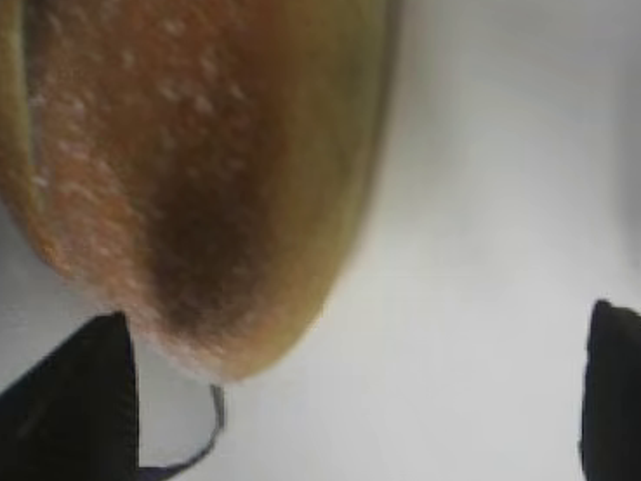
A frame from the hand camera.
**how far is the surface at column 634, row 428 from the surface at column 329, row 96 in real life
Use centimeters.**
7.0 cm

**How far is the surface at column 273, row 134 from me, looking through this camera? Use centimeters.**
13.1 cm

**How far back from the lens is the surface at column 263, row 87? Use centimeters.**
12.7 cm

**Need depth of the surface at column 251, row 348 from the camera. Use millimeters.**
156 mm

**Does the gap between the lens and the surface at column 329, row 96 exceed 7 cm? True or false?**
true

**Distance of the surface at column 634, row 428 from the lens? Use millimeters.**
100 mm

